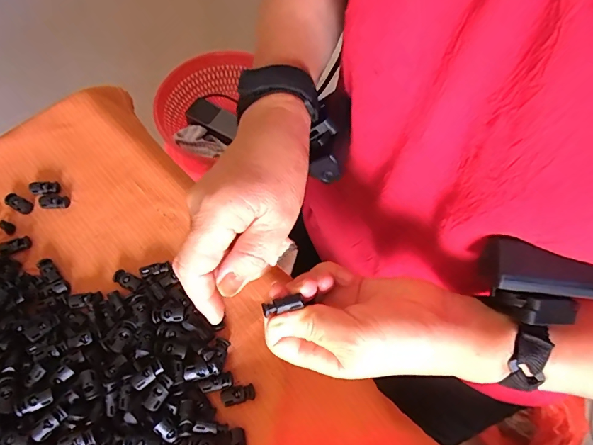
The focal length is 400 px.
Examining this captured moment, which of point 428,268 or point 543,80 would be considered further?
point 428,268

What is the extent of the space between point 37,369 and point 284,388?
0.20 metres

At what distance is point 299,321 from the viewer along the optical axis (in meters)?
0.25

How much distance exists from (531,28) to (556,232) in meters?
0.10

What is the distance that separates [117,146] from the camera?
1.421 feet

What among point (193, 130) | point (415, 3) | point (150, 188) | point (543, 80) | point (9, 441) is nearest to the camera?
point (543, 80)

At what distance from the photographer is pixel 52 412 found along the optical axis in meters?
0.28

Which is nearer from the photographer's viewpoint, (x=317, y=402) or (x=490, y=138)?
(x=490, y=138)

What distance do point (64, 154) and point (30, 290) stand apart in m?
0.16

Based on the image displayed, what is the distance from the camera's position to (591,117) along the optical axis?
18.4 cm

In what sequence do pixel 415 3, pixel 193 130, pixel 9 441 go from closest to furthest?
1. pixel 415 3
2. pixel 9 441
3. pixel 193 130

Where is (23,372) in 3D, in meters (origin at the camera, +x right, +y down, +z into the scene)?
(-0.217, 0.119, 0.297)

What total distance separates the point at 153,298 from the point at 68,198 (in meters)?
0.15

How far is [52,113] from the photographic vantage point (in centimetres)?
44.5

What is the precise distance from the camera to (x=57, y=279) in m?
0.35

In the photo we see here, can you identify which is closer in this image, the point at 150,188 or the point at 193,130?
the point at 150,188

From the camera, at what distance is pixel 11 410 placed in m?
0.28

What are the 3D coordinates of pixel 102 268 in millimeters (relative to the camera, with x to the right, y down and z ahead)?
(-186, 45, 368)

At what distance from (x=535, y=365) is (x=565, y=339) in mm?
23

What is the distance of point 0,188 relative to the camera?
0.41 metres

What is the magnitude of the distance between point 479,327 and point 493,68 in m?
0.15

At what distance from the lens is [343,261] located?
37.8 centimetres

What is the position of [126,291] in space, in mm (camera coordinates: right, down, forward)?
(-154, 63, 349)
